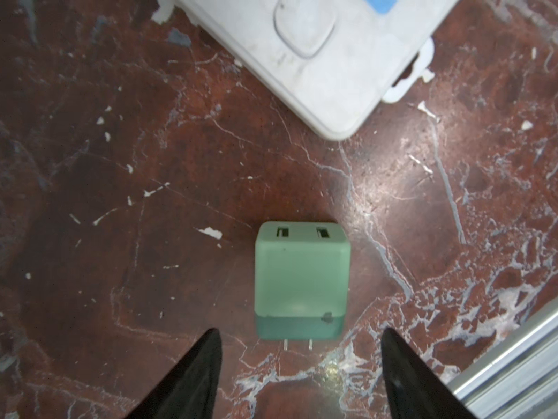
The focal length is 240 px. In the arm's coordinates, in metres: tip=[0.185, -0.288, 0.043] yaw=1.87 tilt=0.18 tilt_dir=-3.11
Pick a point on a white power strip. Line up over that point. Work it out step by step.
White power strip: pixel (330, 54)
Going straight down, the gripper lands at: (298, 324)
Gap right in the picture ≈ 0.009 m
Gap up in the picture ≈ 0.097 m
Picture right, in the arm's axes = (cos(yaw), sin(yaw)) = (cos(1.87), sin(1.87)) = (-0.295, 0.956)
Picture up, in the arm's axes = (-sin(yaw), cos(yaw)) = (-0.956, -0.295)
Move = gap right × picture right + gap up × picture up = 0.009 × (-0.295, 0.956) + 0.097 × (-0.956, -0.295) = (-0.095, -0.020) m
Goal = tip + move = (0.185, -0.288) + (-0.095, -0.020) = (0.090, -0.308) m
Length of the move = √((-0.095)² + (-0.020)²) = 0.097 m
Lined up already (within 0.02 m)? 0.097 ≥ 0.02, so no
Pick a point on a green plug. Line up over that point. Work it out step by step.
Green plug: pixel (302, 280)
Going straight down, the gripper lands at: (298, 324)
Gap right in the picture ≈ 0.001 m
Gap up in the picture ≈ 0.022 m
Picture right, in the arm's axes = (cos(yaw), sin(yaw)) = (cos(1.87), sin(1.87)) = (-0.295, 0.956)
Picture up, in the arm's axes = (-sin(yaw), cos(yaw)) = (-0.956, -0.295)
Move = gap right × picture right + gap up × picture up = 0.001 × (-0.295, 0.956) + 0.022 × (-0.956, -0.295) = (-0.021, -0.006) m
Goal = tip + move = (0.185, -0.288) + (-0.021, -0.006) = (0.164, -0.294) m
Length of the move = √((-0.021)² + (-0.006)²) = 0.022 m
Lined up already (within 0.02 m)? 0.022 ≥ 0.02, so no
